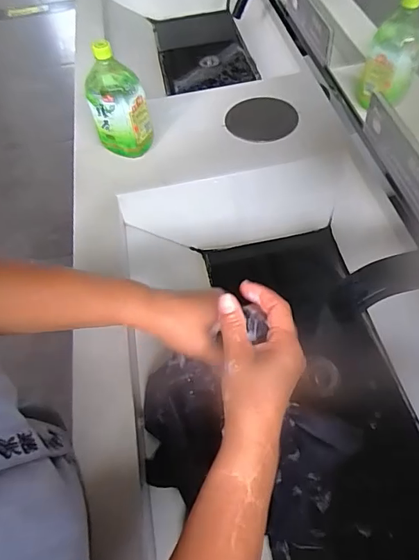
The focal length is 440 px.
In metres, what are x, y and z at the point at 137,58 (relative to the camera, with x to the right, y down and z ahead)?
(-0.201, -0.620, 1.224)

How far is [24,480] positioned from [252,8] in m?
1.24

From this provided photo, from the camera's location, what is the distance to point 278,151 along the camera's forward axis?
0.82 metres

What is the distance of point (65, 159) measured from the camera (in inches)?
80.66

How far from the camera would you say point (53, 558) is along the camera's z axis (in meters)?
0.27

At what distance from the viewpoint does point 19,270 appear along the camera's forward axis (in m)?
0.40

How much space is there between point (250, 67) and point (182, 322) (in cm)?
103.9

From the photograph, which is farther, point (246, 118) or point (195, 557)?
point (246, 118)

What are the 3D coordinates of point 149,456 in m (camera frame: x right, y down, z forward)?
(-0.077, 0.225, 0.559)

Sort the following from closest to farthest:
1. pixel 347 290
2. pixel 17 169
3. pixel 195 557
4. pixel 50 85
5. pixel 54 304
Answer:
1. pixel 195 557
2. pixel 54 304
3. pixel 347 290
4. pixel 17 169
5. pixel 50 85

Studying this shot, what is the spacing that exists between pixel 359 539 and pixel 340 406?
175 millimetres

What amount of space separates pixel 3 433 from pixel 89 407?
279 mm

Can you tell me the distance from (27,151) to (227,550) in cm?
207.2

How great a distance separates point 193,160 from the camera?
818mm

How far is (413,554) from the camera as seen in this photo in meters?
0.55

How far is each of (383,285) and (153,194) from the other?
0.46 meters

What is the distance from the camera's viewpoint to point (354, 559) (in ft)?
1.78

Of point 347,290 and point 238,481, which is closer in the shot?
point 238,481

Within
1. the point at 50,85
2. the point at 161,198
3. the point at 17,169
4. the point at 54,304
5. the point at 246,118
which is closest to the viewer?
the point at 54,304

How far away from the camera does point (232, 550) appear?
0.31 meters

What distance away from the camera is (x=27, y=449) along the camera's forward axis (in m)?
0.31

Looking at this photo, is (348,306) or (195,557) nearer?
(195,557)

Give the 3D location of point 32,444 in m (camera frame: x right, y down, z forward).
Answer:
(-0.130, 0.120, 0.319)
